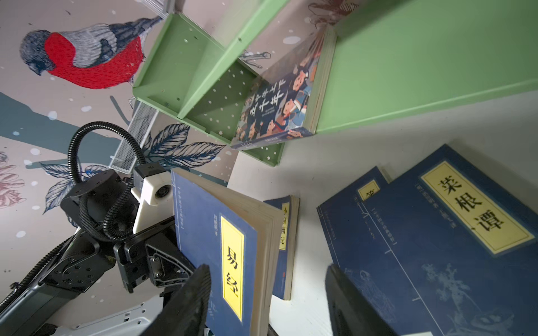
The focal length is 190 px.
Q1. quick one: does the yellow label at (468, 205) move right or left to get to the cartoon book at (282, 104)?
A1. Left.

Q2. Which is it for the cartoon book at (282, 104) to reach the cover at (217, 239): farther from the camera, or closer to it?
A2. Closer.

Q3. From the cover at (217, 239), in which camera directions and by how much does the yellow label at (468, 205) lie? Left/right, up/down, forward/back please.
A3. Right by 253 millimetres, up by 22 millimetres and forward by 29 millimetres.

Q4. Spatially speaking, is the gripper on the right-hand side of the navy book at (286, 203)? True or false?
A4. False.

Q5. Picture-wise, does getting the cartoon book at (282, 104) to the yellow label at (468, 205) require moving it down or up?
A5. Down.

